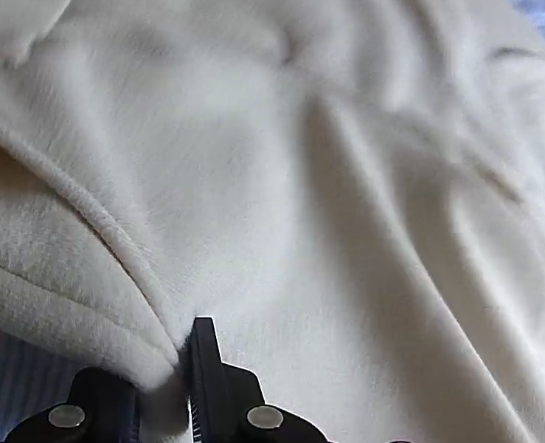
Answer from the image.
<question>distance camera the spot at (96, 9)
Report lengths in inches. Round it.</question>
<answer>7 in</answer>
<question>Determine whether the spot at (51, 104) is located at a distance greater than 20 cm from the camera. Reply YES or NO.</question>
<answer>NO</answer>
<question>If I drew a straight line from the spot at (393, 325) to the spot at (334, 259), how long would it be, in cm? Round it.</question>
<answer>4 cm</answer>
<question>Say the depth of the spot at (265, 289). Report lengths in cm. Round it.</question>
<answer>19 cm</answer>
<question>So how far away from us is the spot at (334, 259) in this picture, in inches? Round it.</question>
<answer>8 in</answer>
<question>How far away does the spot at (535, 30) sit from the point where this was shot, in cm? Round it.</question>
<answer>40 cm</answer>
